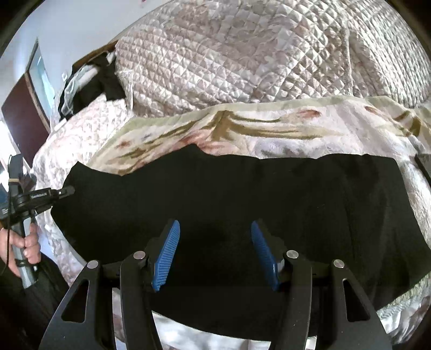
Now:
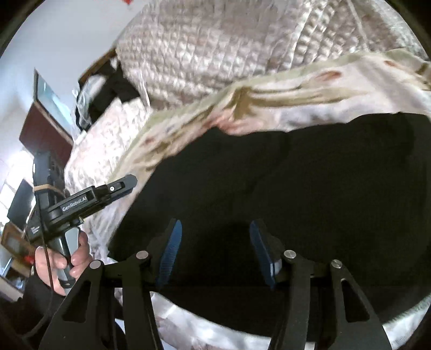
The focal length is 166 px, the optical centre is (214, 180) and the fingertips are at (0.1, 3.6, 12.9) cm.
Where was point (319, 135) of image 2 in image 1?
[290, 166]
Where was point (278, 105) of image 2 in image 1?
[255, 134]
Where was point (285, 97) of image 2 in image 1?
[263, 127]
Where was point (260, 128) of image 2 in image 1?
[235, 152]
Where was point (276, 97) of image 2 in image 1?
[254, 126]
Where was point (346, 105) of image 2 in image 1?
[317, 143]
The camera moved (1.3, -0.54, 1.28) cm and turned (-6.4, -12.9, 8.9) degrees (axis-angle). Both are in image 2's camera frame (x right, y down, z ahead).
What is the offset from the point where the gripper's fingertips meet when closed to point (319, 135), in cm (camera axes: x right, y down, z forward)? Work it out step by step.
Same point in image 1: (290, 166)
Lens distortion: too large to triangulate
Depth ≈ 14.6 cm
Right of the camera ≈ 11.2 cm
Down from the camera ≈ -4.8 cm
From the fingertips = (right, down, depth) − fingertips = (11.2, -4.8, 14.6) − (0.1, 3.6, 12.9) = (11.1, -8.4, 1.7) cm
Between the fingers? no
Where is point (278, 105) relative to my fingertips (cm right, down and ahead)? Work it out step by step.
Same point in image 1: (255, 134)
Lens distortion: too large to triangulate
Depth ≈ 24.3 cm
Right of the camera ≈ 10.8 cm
Down from the camera ≈ -12.6 cm
From the fingertips = (right, down, depth) − fingertips = (10.8, -12.6, 24.3) − (0.1, 3.6, 12.9) = (10.7, -16.2, 11.4) cm
Between the fingers? no
